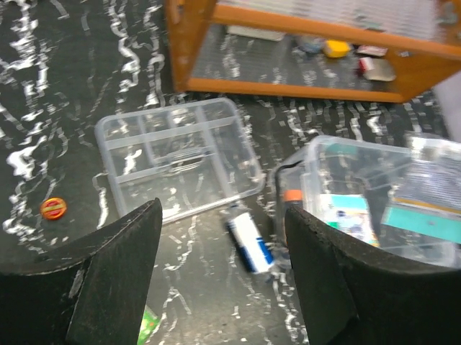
Along the approach axis only, how far from the fingertips to the orange cap at (293, 194)?
1: 71.0 cm 2: 33.9 cm 3: 7.7 cm 4: 16.2 cm
=> 4: 16.2 cm
does the gripper need to shift left to line up with the orange cap at (293, 194)
1: No 2: Yes
=> 1: No
